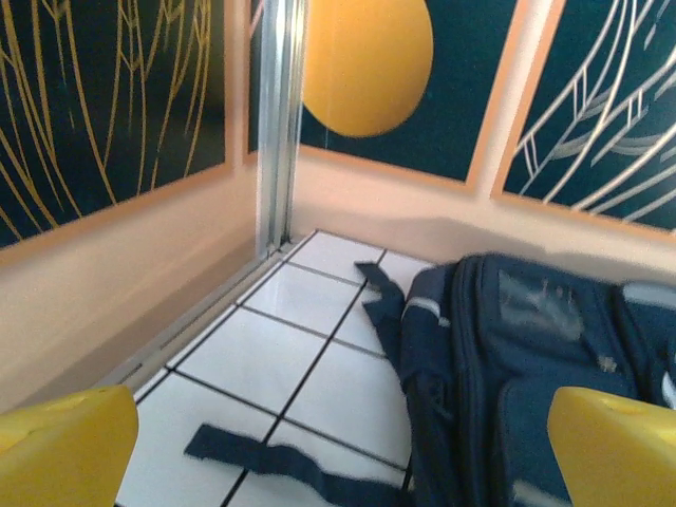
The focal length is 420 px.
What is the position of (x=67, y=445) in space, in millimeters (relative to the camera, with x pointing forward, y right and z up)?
(70, -46, -32)

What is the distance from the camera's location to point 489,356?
0.314 metres

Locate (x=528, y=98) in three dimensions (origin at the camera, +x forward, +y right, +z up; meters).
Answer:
(0.429, 0.199, 0.163)

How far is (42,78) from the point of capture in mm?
260

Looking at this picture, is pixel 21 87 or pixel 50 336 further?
pixel 50 336

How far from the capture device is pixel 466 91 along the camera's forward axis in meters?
0.448

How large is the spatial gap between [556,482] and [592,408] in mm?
173

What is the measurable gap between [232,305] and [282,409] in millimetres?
137

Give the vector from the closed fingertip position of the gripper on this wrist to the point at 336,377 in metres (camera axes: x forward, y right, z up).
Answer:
(0.259, -0.001, -0.068)

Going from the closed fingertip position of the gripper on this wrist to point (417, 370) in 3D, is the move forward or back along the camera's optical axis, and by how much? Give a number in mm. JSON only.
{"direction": "forward", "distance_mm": 207}

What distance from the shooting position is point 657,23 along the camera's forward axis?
1.211 ft

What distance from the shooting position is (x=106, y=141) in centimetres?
31.5

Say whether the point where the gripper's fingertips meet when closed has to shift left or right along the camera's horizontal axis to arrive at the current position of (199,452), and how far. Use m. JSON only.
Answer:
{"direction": "left", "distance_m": 0.093}

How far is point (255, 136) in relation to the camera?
1.660 ft

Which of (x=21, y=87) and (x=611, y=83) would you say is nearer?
(x=21, y=87)

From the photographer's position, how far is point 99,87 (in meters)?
0.297

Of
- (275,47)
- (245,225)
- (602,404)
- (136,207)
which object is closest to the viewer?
(602,404)

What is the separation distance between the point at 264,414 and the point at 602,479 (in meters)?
0.267

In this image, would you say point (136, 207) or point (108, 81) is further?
point (136, 207)

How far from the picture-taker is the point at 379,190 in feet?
1.746

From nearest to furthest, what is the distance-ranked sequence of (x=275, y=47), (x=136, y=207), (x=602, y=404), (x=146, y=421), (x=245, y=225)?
1. (x=602, y=404)
2. (x=146, y=421)
3. (x=136, y=207)
4. (x=275, y=47)
5. (x=245, y=225)

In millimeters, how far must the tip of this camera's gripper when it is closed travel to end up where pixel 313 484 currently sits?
201

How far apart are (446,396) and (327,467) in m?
0.093

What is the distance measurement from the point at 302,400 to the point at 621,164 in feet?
1.285

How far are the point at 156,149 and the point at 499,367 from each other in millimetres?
334

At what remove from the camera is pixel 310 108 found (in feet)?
1.709

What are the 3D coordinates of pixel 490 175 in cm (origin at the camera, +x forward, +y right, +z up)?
(47.5, 17.6, 9.1)
